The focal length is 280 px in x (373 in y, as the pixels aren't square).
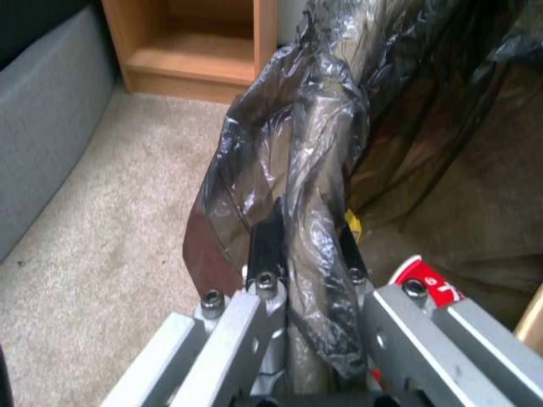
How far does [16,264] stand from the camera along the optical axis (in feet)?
1.540

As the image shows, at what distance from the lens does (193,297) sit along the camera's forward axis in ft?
1.492

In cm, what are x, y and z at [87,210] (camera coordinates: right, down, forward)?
(-36.3, 0.9, 54.5)

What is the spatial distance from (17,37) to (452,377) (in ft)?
2.259

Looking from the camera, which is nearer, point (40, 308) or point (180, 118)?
point (40, 308)

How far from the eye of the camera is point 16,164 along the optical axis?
476mm

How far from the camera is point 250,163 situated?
0.165 m

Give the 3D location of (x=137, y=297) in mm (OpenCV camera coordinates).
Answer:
(-218, 114, 450)

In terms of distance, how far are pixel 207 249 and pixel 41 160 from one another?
530 mm

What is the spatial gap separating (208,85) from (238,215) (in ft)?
2.126

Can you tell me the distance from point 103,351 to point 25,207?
273 mm

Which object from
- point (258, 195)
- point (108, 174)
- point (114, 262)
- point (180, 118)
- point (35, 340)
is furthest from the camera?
point (180, 118)

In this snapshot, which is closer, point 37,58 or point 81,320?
point 81,320

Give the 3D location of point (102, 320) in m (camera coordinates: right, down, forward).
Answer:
(-0.260, 0.134, 0.425)

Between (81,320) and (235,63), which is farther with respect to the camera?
(235,63)

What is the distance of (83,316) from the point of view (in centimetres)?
42.7

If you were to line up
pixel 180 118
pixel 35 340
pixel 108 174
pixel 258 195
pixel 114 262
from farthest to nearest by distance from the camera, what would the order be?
pixel 180 118 → pixel 108 174 → pixel 114 262 → pixel 35 340 → pixel 258 195

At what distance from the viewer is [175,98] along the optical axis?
769 millimetres

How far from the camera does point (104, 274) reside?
46.9 cm

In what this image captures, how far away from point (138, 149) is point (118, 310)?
1.042 feet

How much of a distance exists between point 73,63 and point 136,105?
0.555 ft

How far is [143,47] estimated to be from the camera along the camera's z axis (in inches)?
30.51

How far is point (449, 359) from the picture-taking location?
0.067m
